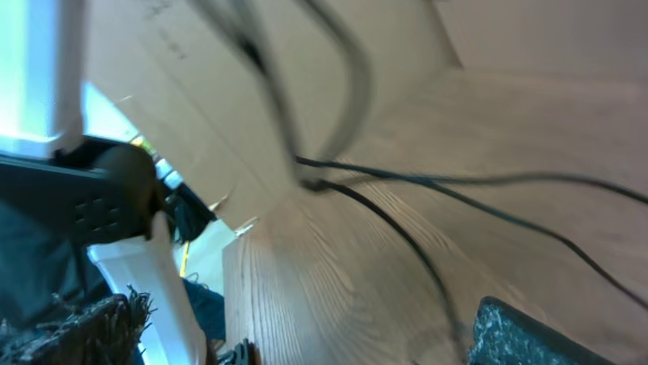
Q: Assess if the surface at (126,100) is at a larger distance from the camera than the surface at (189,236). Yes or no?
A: no
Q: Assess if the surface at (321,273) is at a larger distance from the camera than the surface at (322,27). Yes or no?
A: no
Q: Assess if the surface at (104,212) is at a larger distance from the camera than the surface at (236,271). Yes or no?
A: no
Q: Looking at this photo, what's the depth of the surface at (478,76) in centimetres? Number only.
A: 87.8
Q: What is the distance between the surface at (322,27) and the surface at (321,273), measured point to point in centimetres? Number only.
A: 62.1
